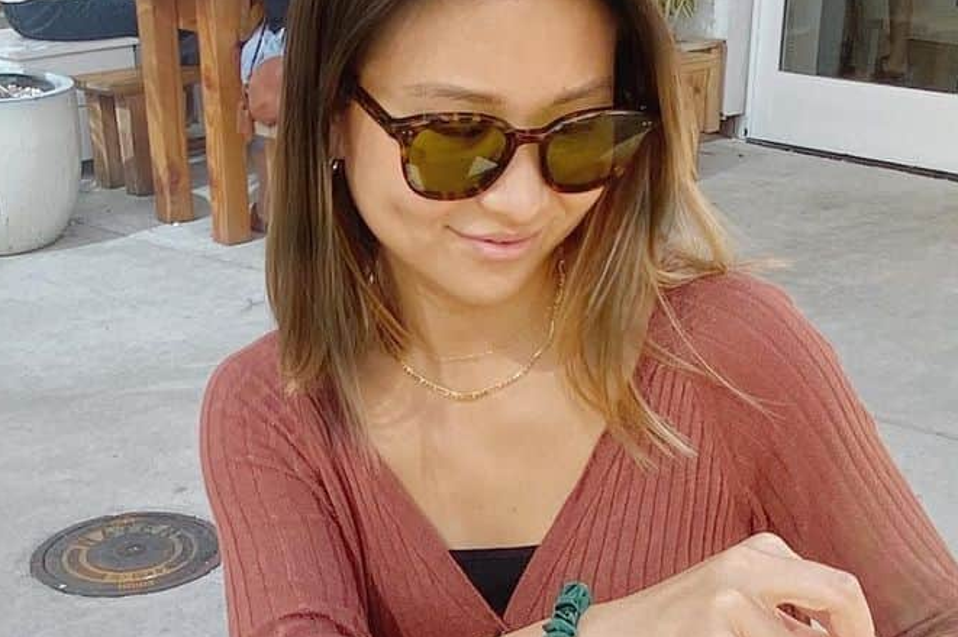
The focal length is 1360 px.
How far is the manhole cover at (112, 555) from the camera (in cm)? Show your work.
Edges: (30, 570), (217, 540)
True size ≈ 37.4 cm
Apparent size = √((217 - 30)² + (570 - 540)²) = 189 px
Depth = focal length × true size / apparent size = 1360 × 37.4 / 189 = 269.1 cm
